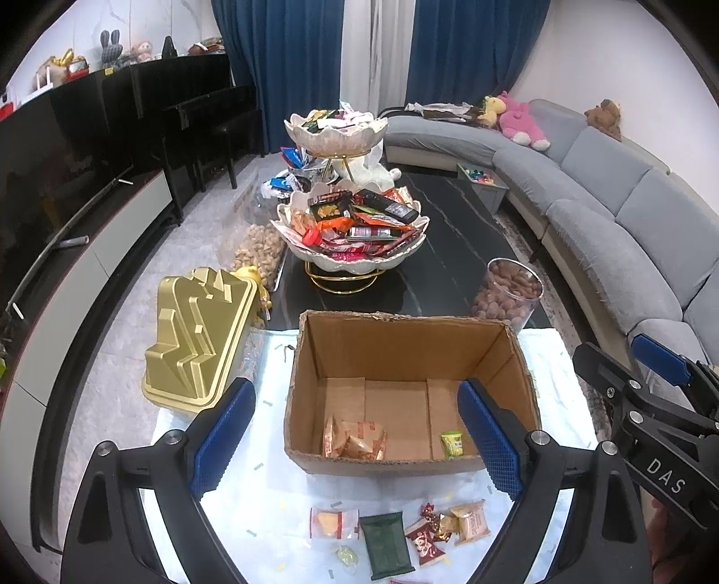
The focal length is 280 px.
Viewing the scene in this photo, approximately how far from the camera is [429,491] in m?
0.29

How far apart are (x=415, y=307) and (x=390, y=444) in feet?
0.83

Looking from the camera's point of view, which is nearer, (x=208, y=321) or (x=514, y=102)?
(x=208, y=321)

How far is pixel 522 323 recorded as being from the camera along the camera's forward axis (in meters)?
0.36

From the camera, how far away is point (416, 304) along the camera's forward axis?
1.636 feet

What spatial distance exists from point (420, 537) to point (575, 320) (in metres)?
1.22

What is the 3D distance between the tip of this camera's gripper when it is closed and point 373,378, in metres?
0.26

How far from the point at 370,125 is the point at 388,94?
2136 mm

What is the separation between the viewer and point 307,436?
0.919ft

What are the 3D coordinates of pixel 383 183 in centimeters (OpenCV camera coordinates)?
(7.1, -31.3, 66.0)

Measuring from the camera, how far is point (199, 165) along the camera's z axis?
1538mm

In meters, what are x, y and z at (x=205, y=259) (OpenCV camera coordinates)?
(-0.737, -0.222, 1.194)

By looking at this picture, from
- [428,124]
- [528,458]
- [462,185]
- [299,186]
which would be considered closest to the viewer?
[528,458]

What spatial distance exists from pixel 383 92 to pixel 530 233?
170.2 centimetres

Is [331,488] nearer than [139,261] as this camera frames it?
Yes

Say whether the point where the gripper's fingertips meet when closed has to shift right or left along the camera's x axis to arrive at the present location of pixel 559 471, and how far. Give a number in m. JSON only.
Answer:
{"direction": "right", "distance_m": 0.058}

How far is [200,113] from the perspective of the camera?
45.19 inches

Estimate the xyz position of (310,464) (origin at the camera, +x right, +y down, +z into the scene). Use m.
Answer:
(-0.041, 0.141, 0.214)

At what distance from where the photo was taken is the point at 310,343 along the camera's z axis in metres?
0.31

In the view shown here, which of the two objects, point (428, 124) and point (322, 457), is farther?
point (428, 124)

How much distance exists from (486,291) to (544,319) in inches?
9.65

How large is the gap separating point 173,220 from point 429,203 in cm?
149.0

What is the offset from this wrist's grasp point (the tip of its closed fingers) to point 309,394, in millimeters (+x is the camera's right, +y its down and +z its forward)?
(-54, 68, 176)

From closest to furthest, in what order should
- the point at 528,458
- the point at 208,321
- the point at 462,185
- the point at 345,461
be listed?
1. the point at 528,458
2. the point at 345,461
3. the point at 208,321
4. the point at 462,185

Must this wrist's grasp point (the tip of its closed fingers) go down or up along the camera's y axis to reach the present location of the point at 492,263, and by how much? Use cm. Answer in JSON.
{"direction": "up", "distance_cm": 9.7}

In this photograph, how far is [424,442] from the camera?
327 millimetres

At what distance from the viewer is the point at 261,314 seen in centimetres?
40.9
